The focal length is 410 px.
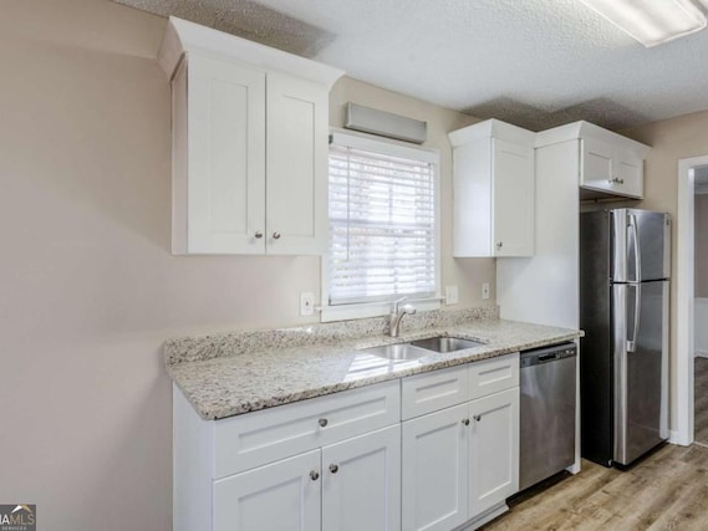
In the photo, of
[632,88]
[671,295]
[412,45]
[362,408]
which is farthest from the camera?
[671,295]

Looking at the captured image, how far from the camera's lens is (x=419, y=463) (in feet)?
6.00

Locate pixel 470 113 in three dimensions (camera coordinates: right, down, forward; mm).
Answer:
(848, -1100, 2969)

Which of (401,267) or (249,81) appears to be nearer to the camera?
(249,81)

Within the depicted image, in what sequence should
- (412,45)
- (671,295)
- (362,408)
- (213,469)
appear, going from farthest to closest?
(671,295) → (412,45) → (362,408) → (213,469)

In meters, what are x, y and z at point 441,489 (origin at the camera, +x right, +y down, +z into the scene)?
(0.40, 1.04, 1.90)

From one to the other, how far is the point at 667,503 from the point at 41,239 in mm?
3375

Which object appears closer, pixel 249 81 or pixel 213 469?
pixel 213 469

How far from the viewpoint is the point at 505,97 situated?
2.68 metres

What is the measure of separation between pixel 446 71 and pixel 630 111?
1588mm

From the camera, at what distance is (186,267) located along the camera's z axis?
1.87 meters

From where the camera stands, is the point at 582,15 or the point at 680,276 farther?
the point at 680,276

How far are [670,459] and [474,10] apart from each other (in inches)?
123

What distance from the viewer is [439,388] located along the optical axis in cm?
191

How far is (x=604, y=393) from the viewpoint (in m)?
2.74

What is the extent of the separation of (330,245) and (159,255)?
0.89 m

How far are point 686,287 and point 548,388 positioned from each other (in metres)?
1.50

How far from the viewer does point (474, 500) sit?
2038 mm

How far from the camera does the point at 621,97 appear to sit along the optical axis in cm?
268

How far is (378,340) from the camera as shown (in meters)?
2.36

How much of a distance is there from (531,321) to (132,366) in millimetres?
2524

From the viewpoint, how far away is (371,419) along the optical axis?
1.66 meters

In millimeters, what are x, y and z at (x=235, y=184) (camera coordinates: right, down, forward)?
(-487, -333, 1688)
